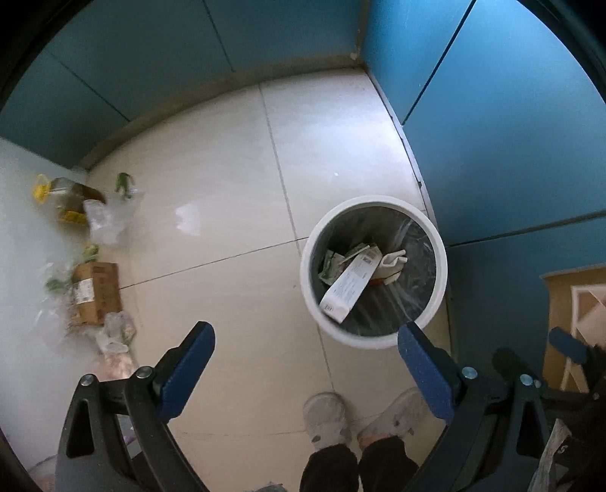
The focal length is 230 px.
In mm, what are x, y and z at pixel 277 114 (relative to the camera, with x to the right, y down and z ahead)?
(-85, -446, 625)

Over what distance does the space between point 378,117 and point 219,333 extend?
0.818m

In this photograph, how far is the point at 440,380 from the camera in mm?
65

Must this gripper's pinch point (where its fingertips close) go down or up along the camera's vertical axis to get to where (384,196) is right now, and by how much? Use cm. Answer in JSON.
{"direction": "up", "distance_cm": 13.2}

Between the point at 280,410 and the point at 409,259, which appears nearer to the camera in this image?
the point at 409,259

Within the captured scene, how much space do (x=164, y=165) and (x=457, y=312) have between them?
0.966 metres

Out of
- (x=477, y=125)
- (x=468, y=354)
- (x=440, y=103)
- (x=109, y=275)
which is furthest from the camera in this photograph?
(x=109, y=275)

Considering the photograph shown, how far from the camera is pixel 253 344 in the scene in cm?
59.0

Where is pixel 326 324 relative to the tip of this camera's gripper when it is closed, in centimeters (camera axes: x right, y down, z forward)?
(3.4, 7.1, 21.0)

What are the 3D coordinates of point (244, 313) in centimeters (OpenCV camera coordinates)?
(-16.3, 15.7, 59.6)

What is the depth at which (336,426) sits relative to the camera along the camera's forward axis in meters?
0.495

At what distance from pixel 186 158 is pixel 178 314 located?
0.492m

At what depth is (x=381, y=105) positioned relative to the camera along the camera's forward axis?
0.614 m

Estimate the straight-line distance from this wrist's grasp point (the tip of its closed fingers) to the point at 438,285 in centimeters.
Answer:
30.7

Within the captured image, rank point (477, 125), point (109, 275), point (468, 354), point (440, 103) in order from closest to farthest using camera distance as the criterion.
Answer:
point (477, 125) < point (440, 103) < point (468, 354) < point (109, 275)

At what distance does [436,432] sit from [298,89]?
4.259ft

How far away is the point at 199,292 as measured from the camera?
603mm

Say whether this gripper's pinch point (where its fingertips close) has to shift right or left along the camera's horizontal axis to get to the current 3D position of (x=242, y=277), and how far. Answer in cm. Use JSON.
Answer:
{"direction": "left", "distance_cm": 16.5}

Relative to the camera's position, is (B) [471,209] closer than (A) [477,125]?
No

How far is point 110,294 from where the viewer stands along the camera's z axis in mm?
558

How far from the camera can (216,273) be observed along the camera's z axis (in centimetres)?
60.5

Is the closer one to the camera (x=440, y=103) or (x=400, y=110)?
(x=440, y=103)

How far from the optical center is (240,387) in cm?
58.4

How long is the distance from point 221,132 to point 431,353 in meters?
0.773

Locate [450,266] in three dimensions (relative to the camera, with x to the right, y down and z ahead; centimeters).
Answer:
(34.1, 2.6, 46.0)

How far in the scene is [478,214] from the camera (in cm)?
32.5

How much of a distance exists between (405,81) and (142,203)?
2.808 ft
